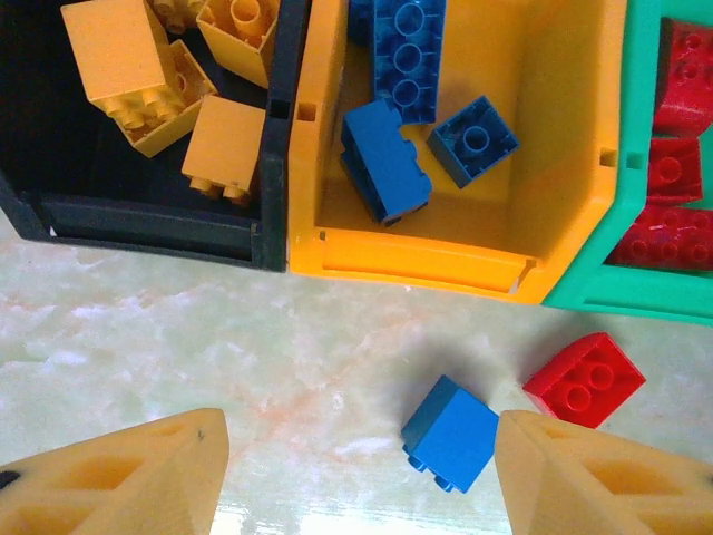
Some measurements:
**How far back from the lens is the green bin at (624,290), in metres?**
0.199

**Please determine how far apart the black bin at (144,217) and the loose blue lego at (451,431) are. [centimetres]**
16.6

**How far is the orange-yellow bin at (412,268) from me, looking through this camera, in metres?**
0.197

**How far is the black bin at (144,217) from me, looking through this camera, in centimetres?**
18.6

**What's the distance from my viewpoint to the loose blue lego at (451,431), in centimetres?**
20.1

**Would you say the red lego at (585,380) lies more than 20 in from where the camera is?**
no

